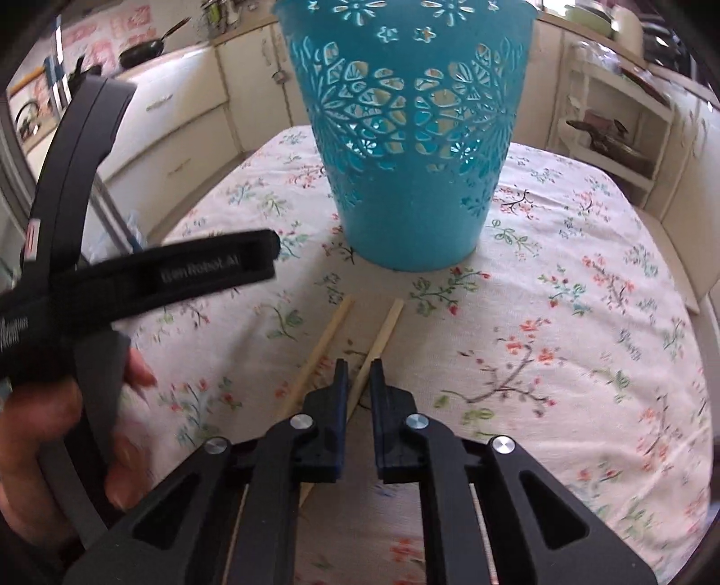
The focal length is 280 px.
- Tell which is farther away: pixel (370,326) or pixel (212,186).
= pixel (212,186)
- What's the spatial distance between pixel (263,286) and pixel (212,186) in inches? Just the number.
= 54.6
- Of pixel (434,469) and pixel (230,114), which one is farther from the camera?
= pixel (230,114)
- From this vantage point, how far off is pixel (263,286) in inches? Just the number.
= 6.8
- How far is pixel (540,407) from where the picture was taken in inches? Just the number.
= 4.2
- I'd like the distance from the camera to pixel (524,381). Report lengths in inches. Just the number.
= 4.6
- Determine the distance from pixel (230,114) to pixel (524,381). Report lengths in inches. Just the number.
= 62.6
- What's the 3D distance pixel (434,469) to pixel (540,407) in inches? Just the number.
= 3.4
